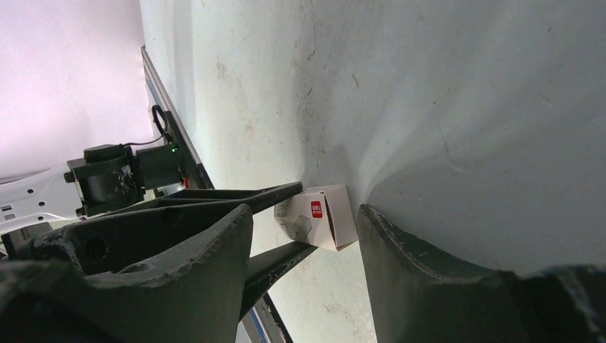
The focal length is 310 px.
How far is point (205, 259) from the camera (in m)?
0.08
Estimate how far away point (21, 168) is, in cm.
67.4
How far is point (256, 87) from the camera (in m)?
0.22
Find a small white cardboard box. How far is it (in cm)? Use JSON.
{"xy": [314, 216], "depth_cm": 16.0}
